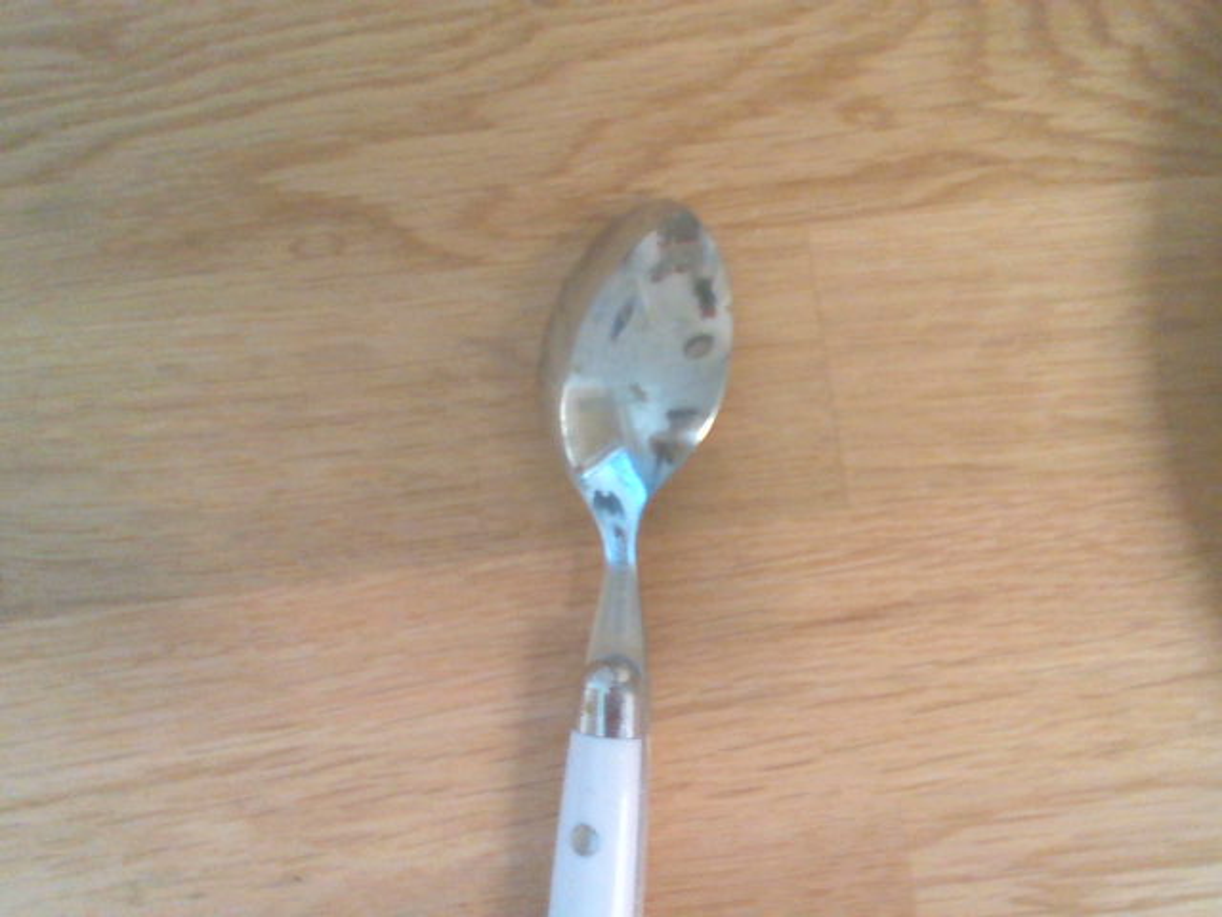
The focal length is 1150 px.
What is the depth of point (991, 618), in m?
0.20
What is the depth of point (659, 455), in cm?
19.0
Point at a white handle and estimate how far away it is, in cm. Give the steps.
Location: (600, 839)
Edges: (559, 823), (643, 832)
Span in the image = √((643 − 559)² + (832 − 823)²) = 84 px
Real span ≈ 1.4 cm
Distance = focal length × real span ÷ span in the image = 1150 × 1.4 ÷ 84 = 19.2 cm
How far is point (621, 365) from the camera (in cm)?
18.8
